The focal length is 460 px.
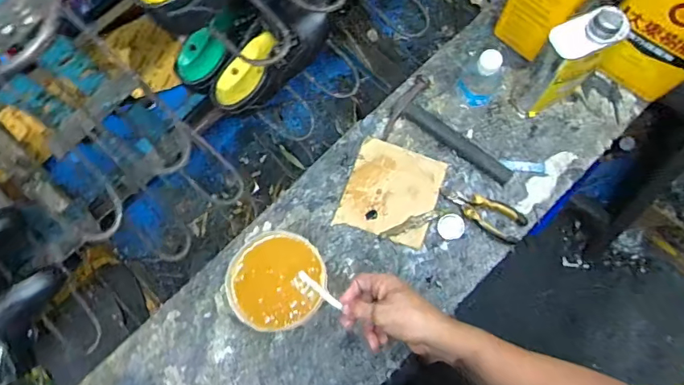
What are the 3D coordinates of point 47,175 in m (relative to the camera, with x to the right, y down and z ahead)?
(-0.789, -0.044, 1.237)

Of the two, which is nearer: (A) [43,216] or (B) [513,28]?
(B) [513,28]

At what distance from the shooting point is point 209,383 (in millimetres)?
740

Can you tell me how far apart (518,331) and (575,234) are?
375 millimetres

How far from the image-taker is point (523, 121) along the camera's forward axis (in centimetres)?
80.9

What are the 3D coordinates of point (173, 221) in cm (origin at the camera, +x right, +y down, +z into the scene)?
(-52.1, 8.8, 142.9)

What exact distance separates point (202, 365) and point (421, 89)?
59.6 centimetres

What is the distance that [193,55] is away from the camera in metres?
0.742

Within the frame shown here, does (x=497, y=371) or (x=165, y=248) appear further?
(x=165, y=248)

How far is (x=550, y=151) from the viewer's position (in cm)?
80.0

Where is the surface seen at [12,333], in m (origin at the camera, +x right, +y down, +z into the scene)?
(-0.482, 0.205, 0.676)

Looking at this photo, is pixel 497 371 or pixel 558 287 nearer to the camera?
pixel 497 371

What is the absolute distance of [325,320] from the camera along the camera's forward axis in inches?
29.28

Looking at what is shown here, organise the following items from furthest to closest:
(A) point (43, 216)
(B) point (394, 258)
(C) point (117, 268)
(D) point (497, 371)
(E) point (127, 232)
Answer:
1. (E) point (127, 232)
2. (C) point (117, 268)
3. (A) point (43, 216)
4. (B) point (394, 258)
5. (D) point (497, 371)

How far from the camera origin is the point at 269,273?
72.4 centimetres

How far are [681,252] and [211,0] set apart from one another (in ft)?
4.416

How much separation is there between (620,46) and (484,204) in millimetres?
328

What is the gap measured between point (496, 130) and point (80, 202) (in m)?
0.936

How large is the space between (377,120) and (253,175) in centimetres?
75.5

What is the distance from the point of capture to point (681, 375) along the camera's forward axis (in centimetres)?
138.5

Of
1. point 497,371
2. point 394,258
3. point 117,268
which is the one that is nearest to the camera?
point 497,371

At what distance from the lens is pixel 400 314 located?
55.8cm

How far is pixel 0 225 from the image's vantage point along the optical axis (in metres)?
0.725
